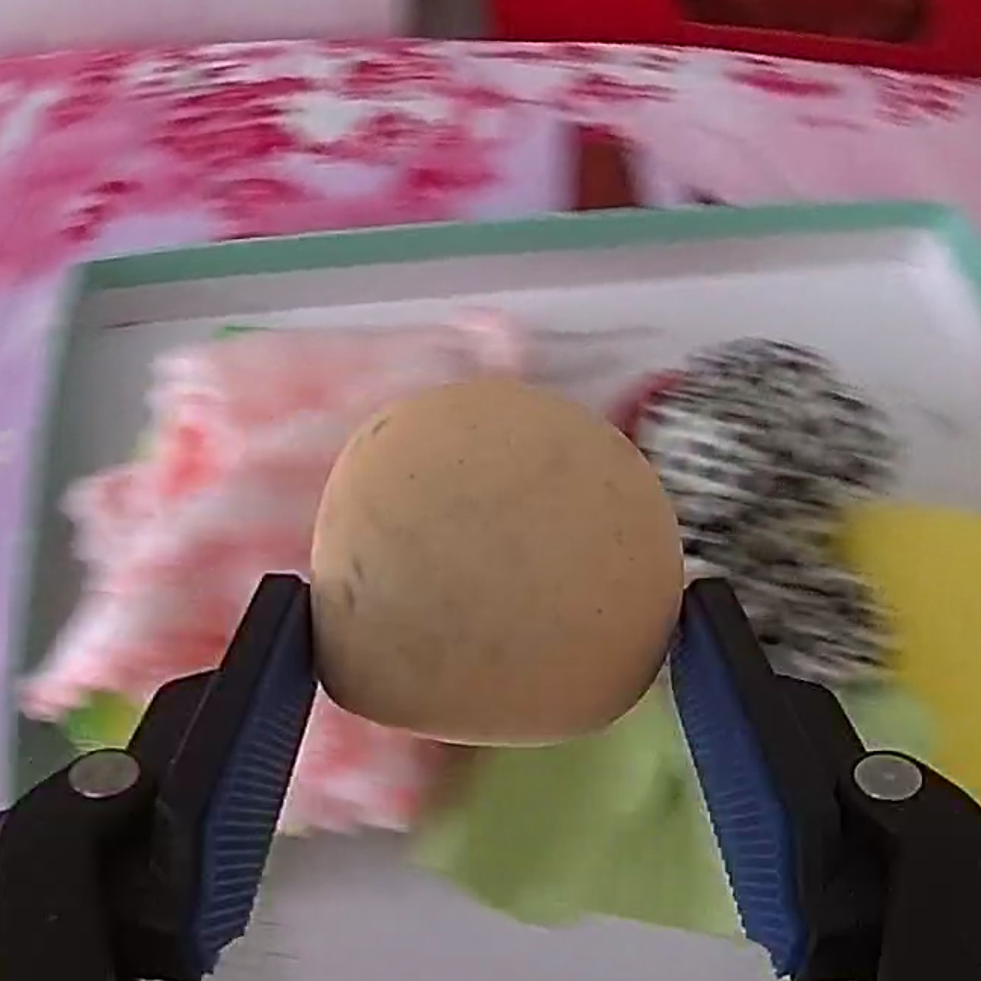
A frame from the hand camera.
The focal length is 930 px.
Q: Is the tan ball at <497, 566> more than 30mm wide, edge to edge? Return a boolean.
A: true
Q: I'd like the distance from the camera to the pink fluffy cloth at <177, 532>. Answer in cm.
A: around 17.8cm
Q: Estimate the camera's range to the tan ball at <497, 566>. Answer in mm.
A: around 111mm
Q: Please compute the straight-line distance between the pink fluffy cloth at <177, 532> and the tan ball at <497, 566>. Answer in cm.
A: around 9.3cm
